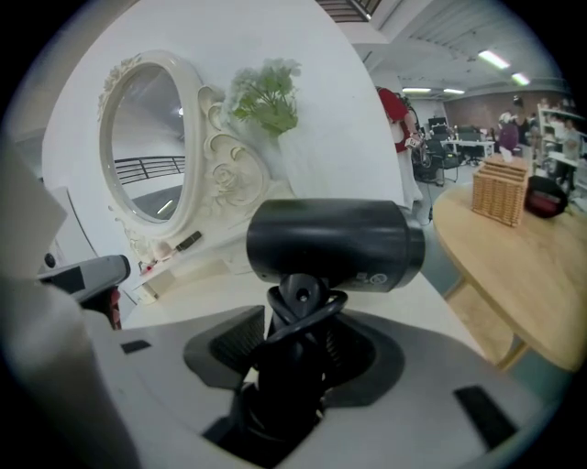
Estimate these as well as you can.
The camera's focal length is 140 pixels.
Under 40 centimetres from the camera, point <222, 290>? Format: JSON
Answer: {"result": true}
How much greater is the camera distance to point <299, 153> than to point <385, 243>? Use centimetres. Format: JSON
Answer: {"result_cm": 15.8}
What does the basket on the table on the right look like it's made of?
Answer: It looks like it is woven from wicker or a similar material.
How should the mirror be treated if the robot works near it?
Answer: Avoid bumping or pressing on the glass, since it could crack or smudge.
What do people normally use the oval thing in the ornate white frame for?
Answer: Looking at their reflection
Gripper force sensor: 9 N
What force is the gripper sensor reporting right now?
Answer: 9 N
